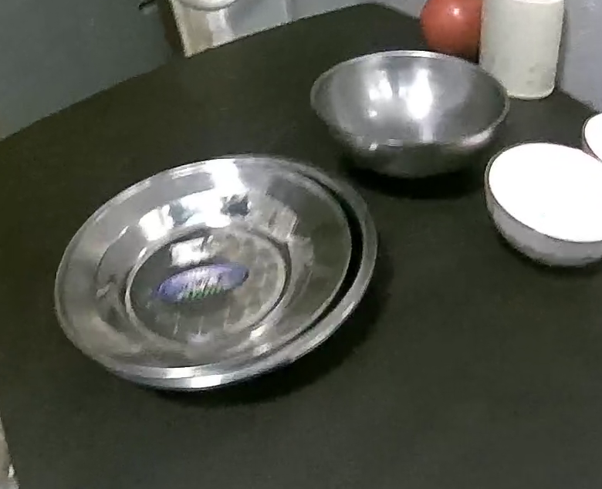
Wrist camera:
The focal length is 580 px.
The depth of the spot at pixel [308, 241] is 31.5 centimetres.
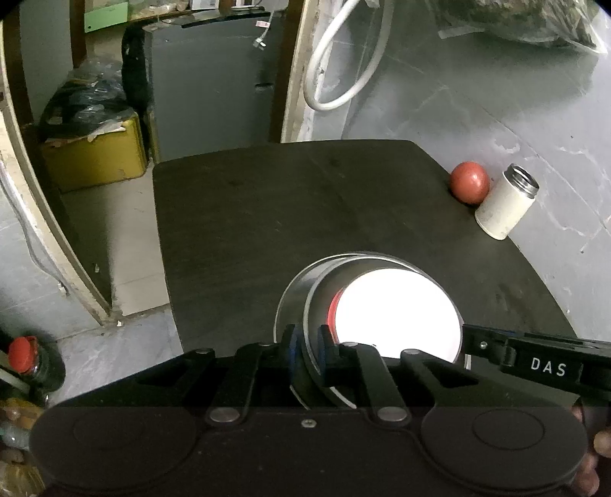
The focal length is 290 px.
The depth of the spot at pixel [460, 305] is 28.2 centimetres.
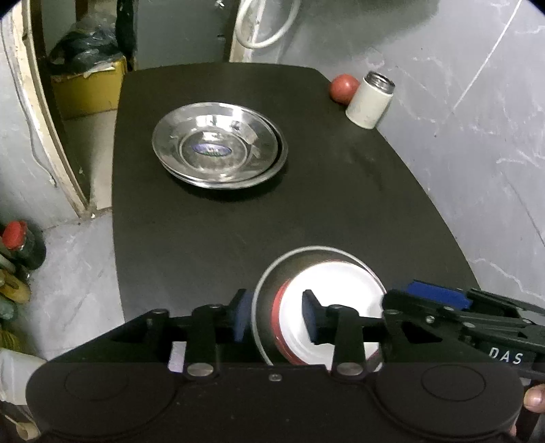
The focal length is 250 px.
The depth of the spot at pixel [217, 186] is 25.4 centimetres.
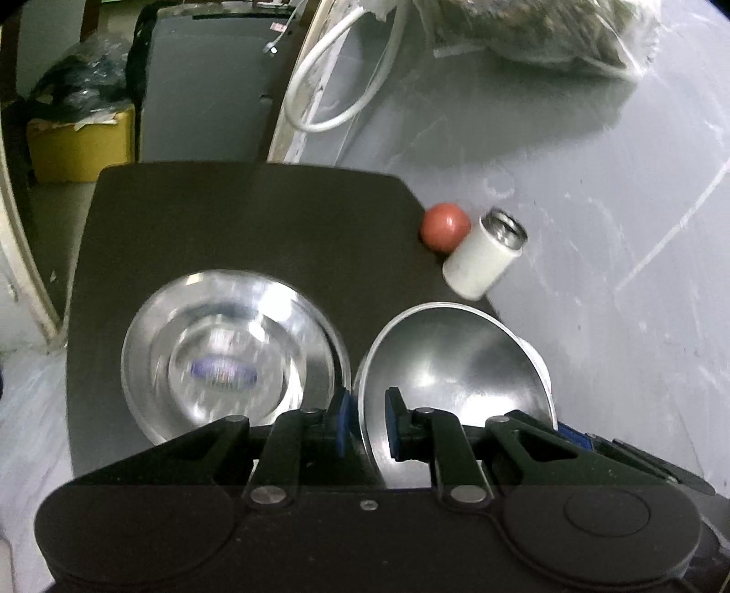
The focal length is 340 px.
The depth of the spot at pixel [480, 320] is 19.3 centimetres.
